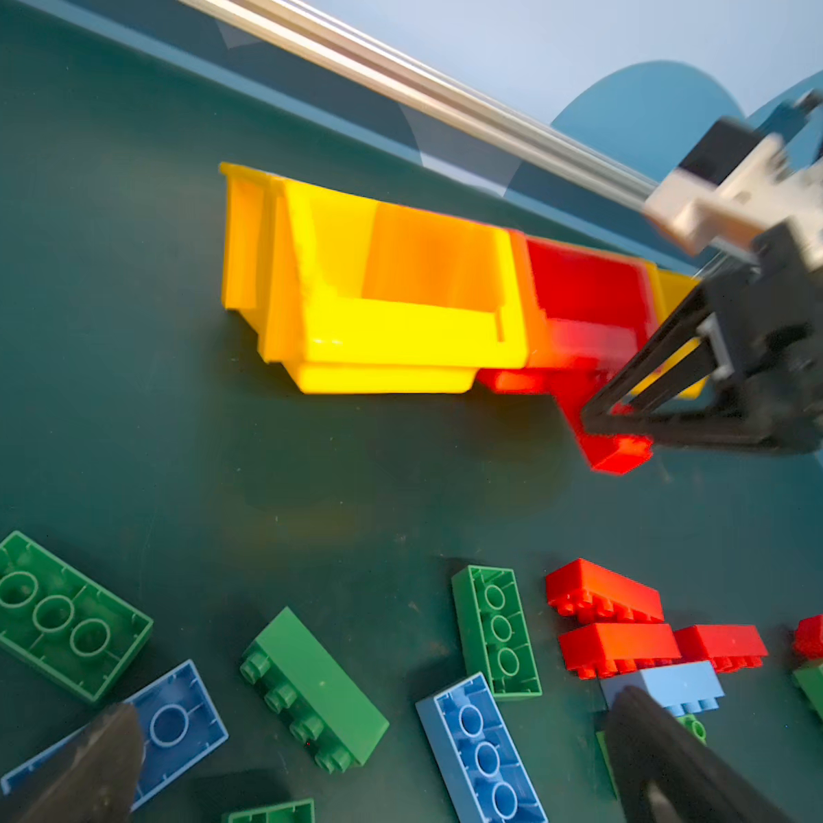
Would the green brick at (30,604) need a longer hook than the green lego at (487,601) to pull it in to the camera?
(A) yes (B) no
Answer:
B
Suppose a leash fixed at the camera lets a toy go as far as the green lego at (487,601) at most. Could the toy get to the green brick at (30,604)?
(A) yes (B) no
Answer:
A
Going left to right through the image, is the blue brick at (487,781) the first of the green brick at (30,604) and the blue brick at (487,781) you would count?
(A) no (B) yes
Answer:
A
Counting items across the picture from one side, which side, right or left, should you count from for the green lego at (487,601) to be counted after the green brick at (30,604)?
(A) right (B) left
Answer:
B
If the photo is rotated 90 degrees clockwise, which ends up farther right: the green brick at (30,604) or the blue brick at (487,781)?
(A) the green brick (B) the blue brick
Answer:
A
